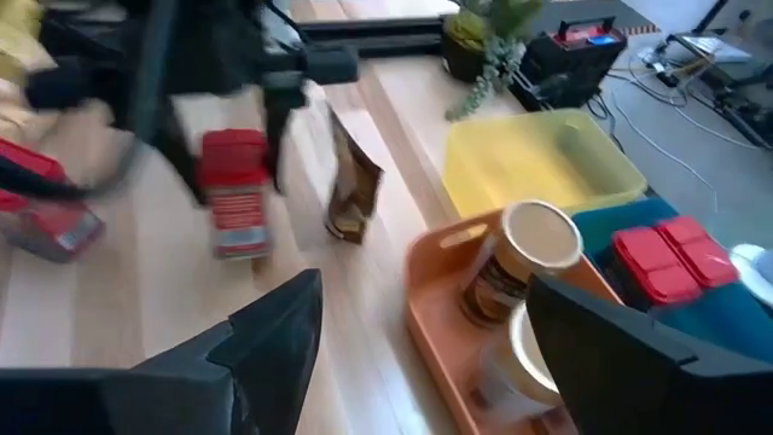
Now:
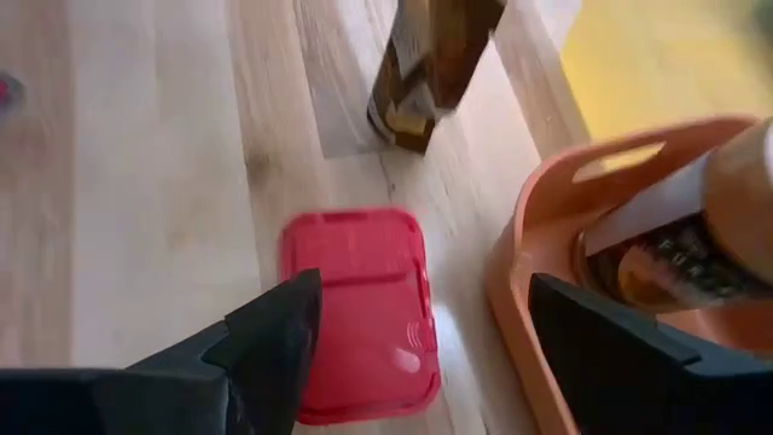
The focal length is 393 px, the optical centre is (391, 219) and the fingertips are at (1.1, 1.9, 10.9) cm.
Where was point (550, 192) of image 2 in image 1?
[428, 254]
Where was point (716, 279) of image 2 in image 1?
[510, 287]
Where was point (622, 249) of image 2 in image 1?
[474, 284]
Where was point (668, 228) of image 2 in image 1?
[485, 267]
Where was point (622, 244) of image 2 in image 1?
[473, 281]
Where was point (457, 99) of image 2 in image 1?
[371, 211]
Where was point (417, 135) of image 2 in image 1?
[355, 233]
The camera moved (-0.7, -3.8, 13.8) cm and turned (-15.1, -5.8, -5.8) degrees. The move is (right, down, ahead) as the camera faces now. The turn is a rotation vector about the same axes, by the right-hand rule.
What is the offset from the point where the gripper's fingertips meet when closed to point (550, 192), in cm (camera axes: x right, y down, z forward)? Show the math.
In image 1: (428, 254)
Lens distortion: small
Without the rotation = (428, 254) rotated by (15.1, 5.8, 5.8) degrees = (471, 155)
Parallax in x = 471 − 550 = -79 px
Pixels from centre = 471 − 391 = 80 px
Depth = (focal length × move right − pixels from centre × move ahead) ÷ parallax = (393 × (-0.7) − 80 × 13.8) ÷ (-79) = (-275.1 − 1104) ÷ (-79) = -1379.1 ÷ (-79) = 17.5 cm
Right of the camera = (x − centre x) × depth ÷ focal length = (550 − 391) × 17.5 ÷ 393 = 7.1 cm
Down from the camera = (y − centre y) × depth ÷ focal length = (192 − 219) × 17.5 ÷ 393 = -1.2 cm
From the fingertips = (right, down, depth) − fingertips = (7.1, -1.2, 17.5) − (1.1, 1.9, 10.9) = (6.0, -3.1, 6.6) cm
Between the fingers? no
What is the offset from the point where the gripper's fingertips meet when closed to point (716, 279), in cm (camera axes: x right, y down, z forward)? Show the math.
In image 1: (510, 287)
Lens distortion: small
Without the rotation = (510, 287) rotated by (15.1, 5.8, 5.8) degrees = (550, 197)
Parallax in x = 550 − 716 = -166 px
Pixels from centre = 550 − 391 = 159 px
Depth = (focal length × move right − pixels from centre × move ahead) ÷ parallax = (393 × (-0.7) − 159 × 13.8) ÷ (-166) = (-275.1 − 2194.2) ÷ (-166) = -2469.3 ÷ (-166) = 14.9 cm
Right of the camera ≈ 12.5 cm
Down from the camera ≈ 2.3 cm
From the fingertips = (right, down, depth) − fingertips = (12.5, 2.3, 14.9) − (1.1, 1.9, 10.9) = (11.4, 0.4, 4.0) cm
Between the fingers? no
